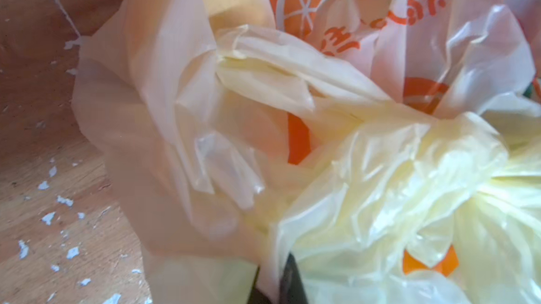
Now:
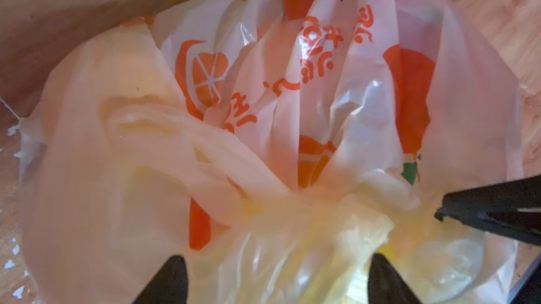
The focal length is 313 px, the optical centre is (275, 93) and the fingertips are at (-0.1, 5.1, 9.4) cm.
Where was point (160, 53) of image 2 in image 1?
out of view
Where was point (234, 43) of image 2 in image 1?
out of view
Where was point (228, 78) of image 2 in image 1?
[319, 14]
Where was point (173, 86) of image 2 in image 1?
[267, 8]
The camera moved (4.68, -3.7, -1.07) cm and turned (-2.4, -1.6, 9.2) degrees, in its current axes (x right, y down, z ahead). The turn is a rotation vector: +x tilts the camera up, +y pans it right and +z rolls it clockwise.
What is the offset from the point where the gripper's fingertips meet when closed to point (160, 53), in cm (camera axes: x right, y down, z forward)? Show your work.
Same point in image 1: out of view, so can't triangulate
Depth ~ 16.2 cm
Right of the camera ~ -6.0 cm
Down from the camera ~ -1.9 cm
From the fingertips = (right, down, depth) - fingertips = (-6.0, -1.9, 16.2) - (-0.1, 5.1, 9.4) = (-5.9, -7.0, 6.8) cm
Would closing now pinch that exact spot? no
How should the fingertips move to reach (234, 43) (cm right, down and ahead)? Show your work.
Same point in image 1: out of view, so can't triangulate
Depth ~ 17.6 cm
Right of the camera = (x - centre x) * depth / focal length = (234 - 275) * 17.6 / 313 = -2.3 cm
Down from the camera = (y - centre y) * depth / focal length = (43 - 93) * 17.6 / 313 = -2.8 cm
From the fingertips = (right, down, depth) - fingertips = (-2.3, -2.8, 17.6) - (-0.1, 5.1, 9.4) = (-2.2, -7.9, 8.2) cm
Would closing now pinch that exact spot? no
